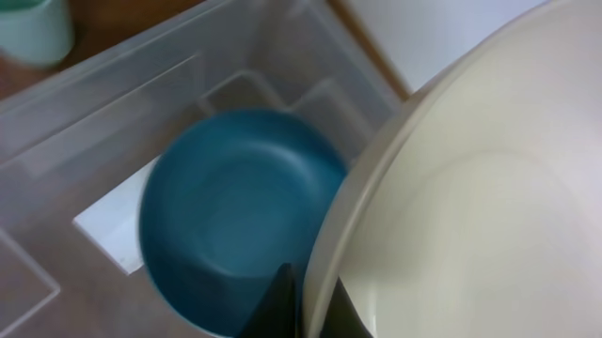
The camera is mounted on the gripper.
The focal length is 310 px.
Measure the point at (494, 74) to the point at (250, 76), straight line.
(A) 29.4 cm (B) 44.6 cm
(A) 29.4 cm
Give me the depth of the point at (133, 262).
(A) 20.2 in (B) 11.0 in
(B) 11.0 in
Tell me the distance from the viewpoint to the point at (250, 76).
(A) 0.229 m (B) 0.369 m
(B) 0.369 m
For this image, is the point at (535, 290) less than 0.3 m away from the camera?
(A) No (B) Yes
(B) Yes
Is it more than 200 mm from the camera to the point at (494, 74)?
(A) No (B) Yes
(A) No
